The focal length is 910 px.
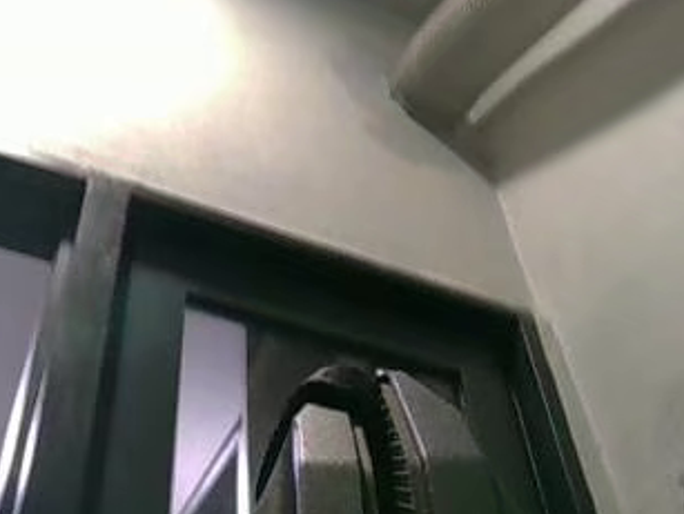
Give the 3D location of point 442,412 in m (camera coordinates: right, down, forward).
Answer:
(0.010, 0.016, 0.092)

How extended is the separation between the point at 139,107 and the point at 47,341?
39.8 centimetres

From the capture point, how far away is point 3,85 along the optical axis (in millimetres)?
1008

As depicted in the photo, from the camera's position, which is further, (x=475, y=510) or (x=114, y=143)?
(x=114, y=143)

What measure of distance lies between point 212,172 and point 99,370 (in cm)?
35.4

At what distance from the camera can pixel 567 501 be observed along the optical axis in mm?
939

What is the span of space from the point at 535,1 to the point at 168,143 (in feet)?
1.67

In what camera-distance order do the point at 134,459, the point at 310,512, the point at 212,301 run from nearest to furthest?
the point at 310,512, the point at 134,459, the point at 212,301

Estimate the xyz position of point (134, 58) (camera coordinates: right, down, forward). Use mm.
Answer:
(-276, -263, 1181)

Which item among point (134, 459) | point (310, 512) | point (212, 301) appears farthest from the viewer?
point (212, 301)

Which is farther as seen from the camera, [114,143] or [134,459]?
[114,143]

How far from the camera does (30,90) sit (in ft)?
3.37

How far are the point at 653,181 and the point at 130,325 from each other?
60.6 centimetres

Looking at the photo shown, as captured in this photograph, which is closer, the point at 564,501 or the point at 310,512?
the point at 310,512

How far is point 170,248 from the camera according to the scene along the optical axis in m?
0.99

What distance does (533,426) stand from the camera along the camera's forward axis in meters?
1.02

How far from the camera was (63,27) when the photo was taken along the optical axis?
1152 millimetres

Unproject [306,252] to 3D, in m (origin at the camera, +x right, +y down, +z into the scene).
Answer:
(-0.042, -0.005, 1.034)

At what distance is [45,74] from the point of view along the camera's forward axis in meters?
1.06

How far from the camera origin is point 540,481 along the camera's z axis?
3.225 ft

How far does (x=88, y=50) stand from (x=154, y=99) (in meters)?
0.11

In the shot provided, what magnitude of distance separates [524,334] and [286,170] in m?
0.36

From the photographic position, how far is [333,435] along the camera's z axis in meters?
0.09
